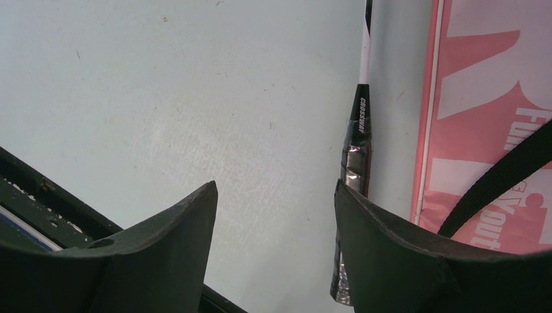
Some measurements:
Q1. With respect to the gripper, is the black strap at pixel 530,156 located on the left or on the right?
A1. right

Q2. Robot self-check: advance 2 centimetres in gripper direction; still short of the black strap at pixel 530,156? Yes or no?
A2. yes

